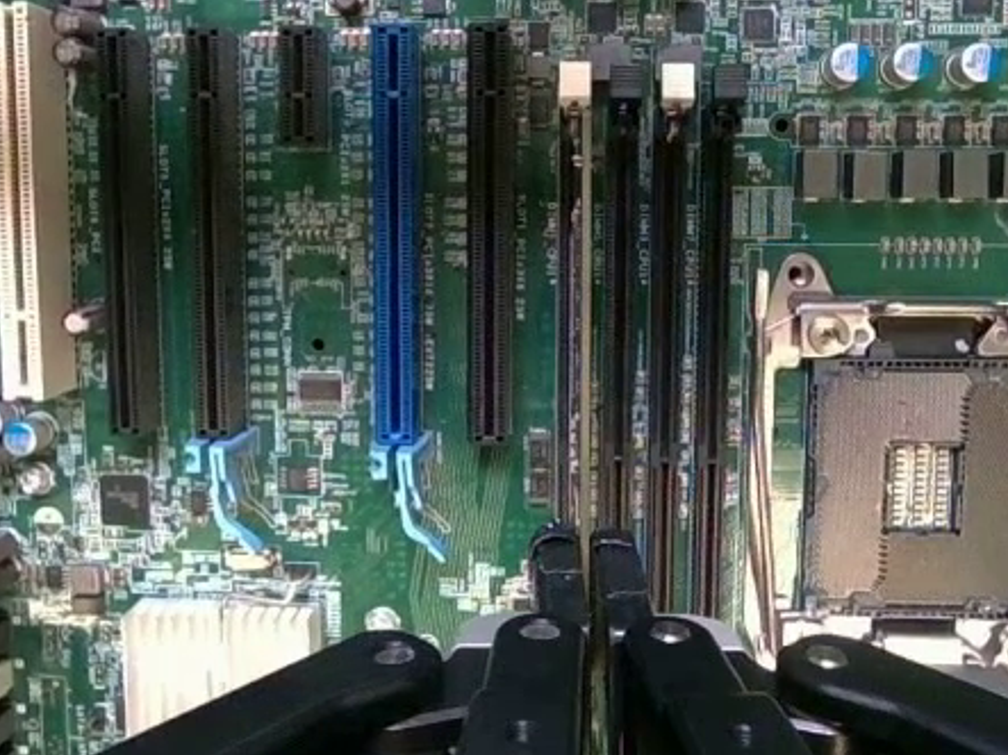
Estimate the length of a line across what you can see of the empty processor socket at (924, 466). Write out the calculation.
Physical size ≈ 5.7 cm
Opposite edges: (919, 612), (928, 360)
Size in pixels = √((928 - 919)² + (612 - 360)²) = 252 px
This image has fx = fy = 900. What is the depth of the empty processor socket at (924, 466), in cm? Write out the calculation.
Distance from the camera = focal length × physical size / size in pixels = 900 × 5.7 / 252 = 20.4 cm
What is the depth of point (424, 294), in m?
0.201
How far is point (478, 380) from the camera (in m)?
0.197
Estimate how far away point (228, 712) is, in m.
0.088
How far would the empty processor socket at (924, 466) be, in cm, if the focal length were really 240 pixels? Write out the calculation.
Distance from the camera = focal length × physical size / size in pixels = 240 × 5.7 / 252 = 5.4 cm
